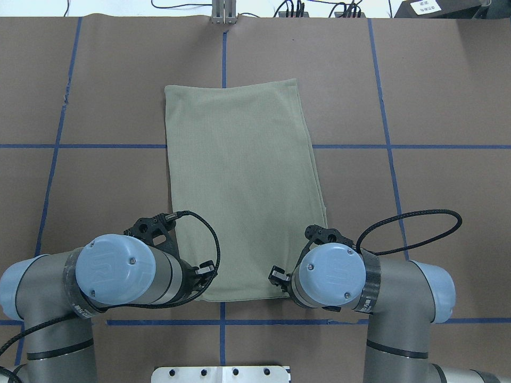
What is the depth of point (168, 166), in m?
0.87
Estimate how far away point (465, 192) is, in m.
0.86
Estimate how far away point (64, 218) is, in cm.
82.8
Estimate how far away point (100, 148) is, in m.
0.89
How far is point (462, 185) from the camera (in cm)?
86.8
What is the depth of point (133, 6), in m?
1.20
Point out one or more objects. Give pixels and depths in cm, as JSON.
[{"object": "aluminium frame post", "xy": [223, 11], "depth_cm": 99.1}]
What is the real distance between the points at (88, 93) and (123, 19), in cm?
25.3
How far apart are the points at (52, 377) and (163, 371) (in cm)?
33.2
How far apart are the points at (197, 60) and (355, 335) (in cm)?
76.1
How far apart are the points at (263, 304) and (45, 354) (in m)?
0.45
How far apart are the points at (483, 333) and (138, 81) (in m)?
0.97
